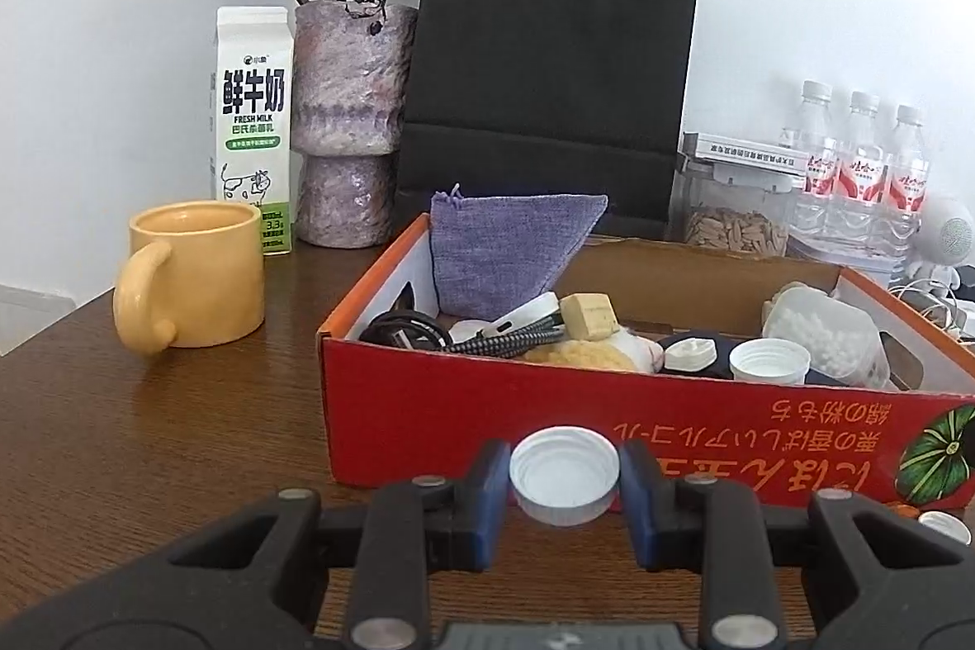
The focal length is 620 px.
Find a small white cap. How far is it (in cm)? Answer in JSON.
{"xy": [686, 356], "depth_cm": 32.8}
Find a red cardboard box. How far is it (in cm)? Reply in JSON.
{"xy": [406, 415], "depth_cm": 23.4}
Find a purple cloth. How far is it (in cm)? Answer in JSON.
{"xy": [498, 252], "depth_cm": 40.7}
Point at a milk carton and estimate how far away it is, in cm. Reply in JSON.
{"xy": [255, 46], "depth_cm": 46.5}
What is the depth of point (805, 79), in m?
0.625
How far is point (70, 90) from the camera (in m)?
0.610
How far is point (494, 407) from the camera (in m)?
0.232
